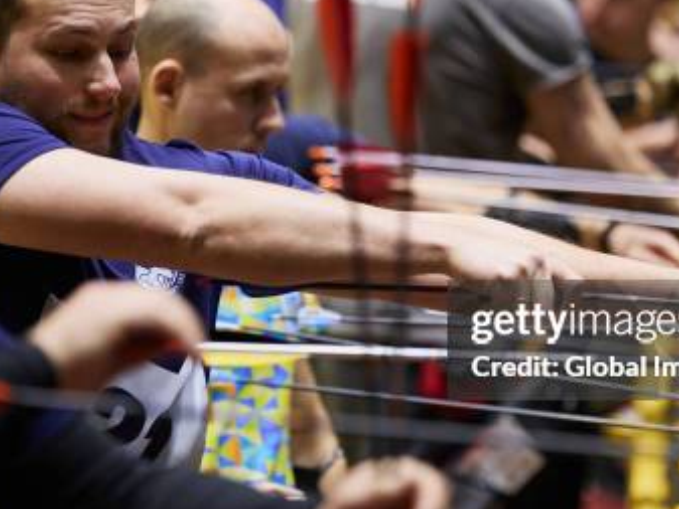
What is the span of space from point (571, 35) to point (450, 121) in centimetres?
39

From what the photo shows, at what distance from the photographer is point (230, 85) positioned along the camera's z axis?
7114 mm

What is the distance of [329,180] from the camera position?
23.9ft

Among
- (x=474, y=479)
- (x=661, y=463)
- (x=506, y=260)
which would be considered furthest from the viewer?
(x=661, y=463)

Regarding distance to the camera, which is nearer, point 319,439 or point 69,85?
point 69,85

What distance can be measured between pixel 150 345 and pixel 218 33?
3489 mm

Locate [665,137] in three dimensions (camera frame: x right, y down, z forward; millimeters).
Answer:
(874, -313, 11294)

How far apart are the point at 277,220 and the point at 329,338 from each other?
5.06ft

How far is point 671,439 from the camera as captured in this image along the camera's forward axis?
8.07 meters

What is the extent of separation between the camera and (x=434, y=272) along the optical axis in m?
4.91

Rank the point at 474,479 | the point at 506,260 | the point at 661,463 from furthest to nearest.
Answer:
the point at 661,463 > the point at 474,479 > the point at 506,260

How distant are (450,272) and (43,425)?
42.6 inches

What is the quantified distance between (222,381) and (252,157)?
0.49 metres

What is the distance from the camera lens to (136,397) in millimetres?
5356

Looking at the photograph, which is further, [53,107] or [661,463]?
[661,463]

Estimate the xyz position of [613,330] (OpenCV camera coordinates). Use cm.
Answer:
(33, 9, 511)

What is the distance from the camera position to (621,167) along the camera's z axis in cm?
938

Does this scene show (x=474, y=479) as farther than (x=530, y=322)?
Yes

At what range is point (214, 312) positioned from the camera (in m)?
6.24

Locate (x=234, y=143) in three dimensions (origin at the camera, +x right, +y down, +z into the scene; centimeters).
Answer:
(-18, -19, 717)

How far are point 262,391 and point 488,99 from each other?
2.69 m

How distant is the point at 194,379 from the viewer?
564 cm

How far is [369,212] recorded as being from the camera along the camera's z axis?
514 cm
